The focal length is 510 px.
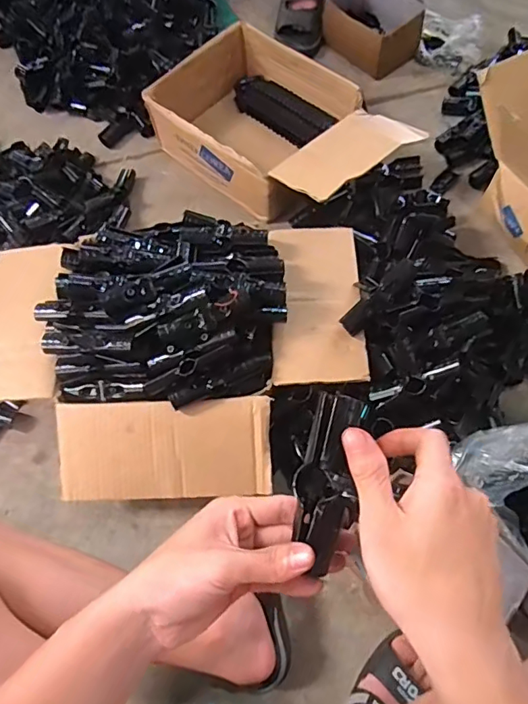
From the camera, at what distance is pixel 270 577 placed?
334 mm

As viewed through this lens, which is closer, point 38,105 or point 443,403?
point 443,403

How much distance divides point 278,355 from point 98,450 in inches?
11.22

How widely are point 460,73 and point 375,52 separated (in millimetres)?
187

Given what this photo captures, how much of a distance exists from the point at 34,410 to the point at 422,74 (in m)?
1.050

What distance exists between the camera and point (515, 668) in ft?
0.883

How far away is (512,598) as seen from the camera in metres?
0.626

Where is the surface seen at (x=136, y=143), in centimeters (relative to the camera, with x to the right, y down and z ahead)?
(-27.4, -44.9, 110.5)

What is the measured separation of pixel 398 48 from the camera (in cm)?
110.3

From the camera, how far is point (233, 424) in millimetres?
709

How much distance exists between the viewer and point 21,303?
2.583ft

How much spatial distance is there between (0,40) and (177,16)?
43.7 cm

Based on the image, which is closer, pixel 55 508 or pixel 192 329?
pixel 192 329

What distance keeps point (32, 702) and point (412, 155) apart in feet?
3.383

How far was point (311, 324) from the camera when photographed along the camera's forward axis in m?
0.741

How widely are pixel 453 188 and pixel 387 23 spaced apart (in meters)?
0.482

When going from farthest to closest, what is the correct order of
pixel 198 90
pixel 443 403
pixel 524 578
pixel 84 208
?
pixel 198 90, pixel 84 208, pixel 443 403, pixel 524 578

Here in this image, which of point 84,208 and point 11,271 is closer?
point 11,271

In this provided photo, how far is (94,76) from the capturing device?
3.681ft

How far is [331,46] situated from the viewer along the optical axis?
1.124 metres

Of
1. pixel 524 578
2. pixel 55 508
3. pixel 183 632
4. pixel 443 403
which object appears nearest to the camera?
pixel 183 632

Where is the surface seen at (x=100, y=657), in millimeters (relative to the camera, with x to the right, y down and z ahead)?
(-104, 195, 329)

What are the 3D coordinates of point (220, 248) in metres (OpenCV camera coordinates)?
(-0.064, -0.153, 0.757)
